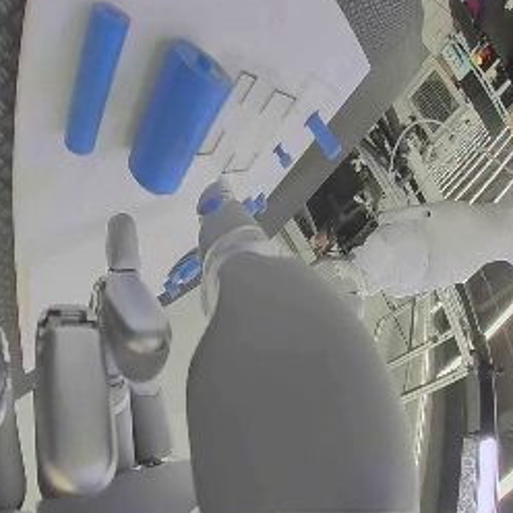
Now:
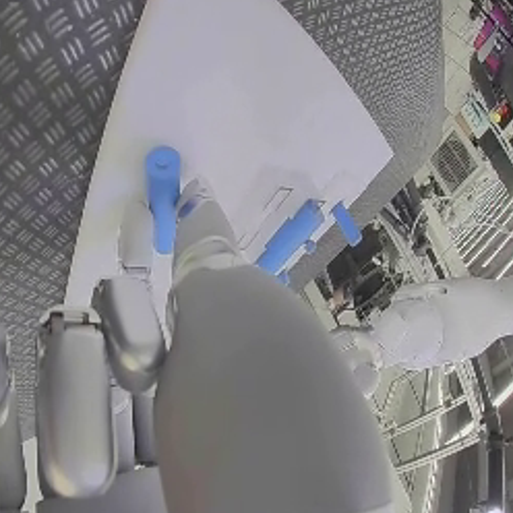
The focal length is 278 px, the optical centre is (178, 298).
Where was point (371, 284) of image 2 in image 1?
[354, 223]
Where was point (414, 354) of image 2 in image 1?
[399, 279]
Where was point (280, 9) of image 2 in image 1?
out of view
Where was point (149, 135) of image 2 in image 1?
[80, 0]
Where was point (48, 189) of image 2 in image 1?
out of view
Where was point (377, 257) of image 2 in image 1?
[359, 195]
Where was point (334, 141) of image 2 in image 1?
[302, 33]
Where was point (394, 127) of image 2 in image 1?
[370, 35]
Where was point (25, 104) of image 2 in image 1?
out of view
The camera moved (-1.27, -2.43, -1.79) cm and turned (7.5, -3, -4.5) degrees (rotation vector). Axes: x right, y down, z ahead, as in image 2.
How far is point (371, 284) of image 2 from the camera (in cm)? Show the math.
In image 1: (354, 223)
Lens distortion: too large to triangulate
Estimated depth ≈ 172.6 cm
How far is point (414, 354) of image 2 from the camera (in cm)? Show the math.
In image 1: (399, 279)
Lens distortion: too large to triangulate
Estimated depth ≈ 33.6 cm
